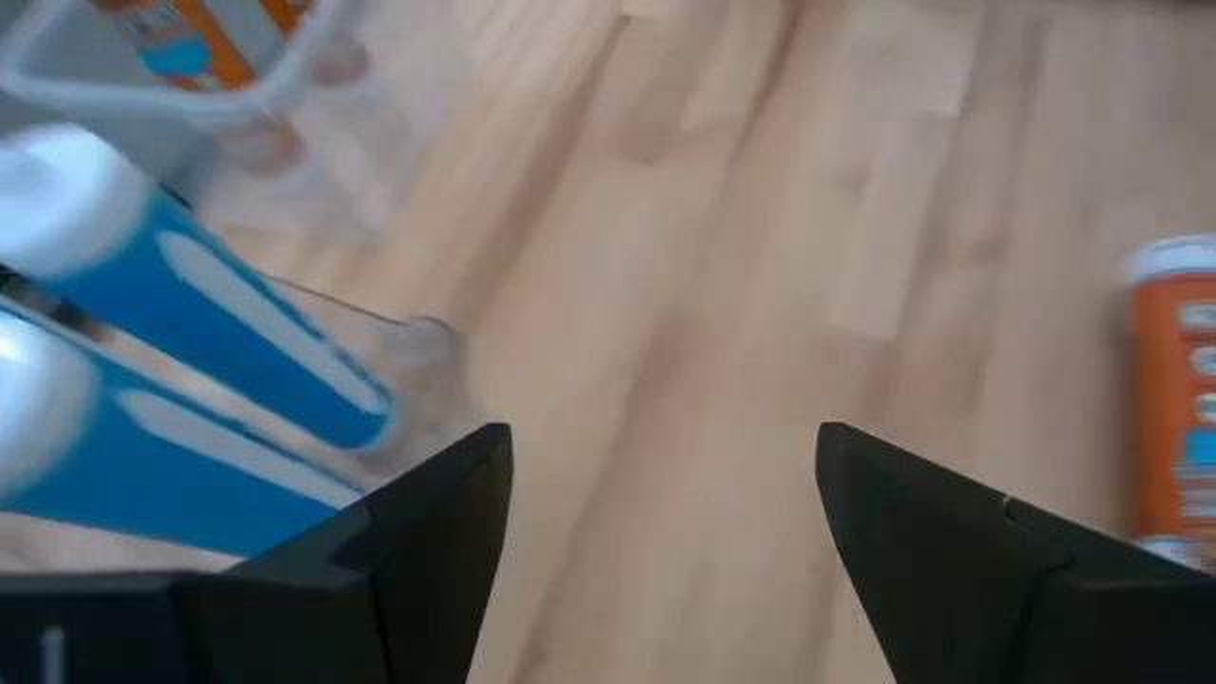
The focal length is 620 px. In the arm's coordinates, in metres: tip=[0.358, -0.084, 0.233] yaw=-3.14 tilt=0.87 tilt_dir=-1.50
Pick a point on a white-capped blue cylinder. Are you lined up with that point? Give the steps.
White-capped blue cylinder: at (128, 462)
Spot straight below the gripper: (674, 615)
Gap right in the picture ~ -0.158 m
Gap up in the picture ~ 0.022 m
Picture right, in the arm's axes = (cos(yaw), sin(yaw)) = (cos(-3.14), sin(-3.14)) = (-1.000, -0.002)
Picture up, in the arm's axes = (-sin(yaw), cos(yaw)) = (0.002, -1.000)
Move = gap right * picture right + gap up * picture up = -0.158 * (-1.000, -0.002) + 0.022 * (0.002, -1.000) = (0.158, -0.022) m
Target = tip + move = (0.358, -0.084) + (0.158, -0.022) = (0.516, -0.106) m
Distance to move = sqrt(0.158**2 + (-0.022)**2) = 0.160 m
Lined up (within 0.02 m)? 0.160 >= 0.02, so no
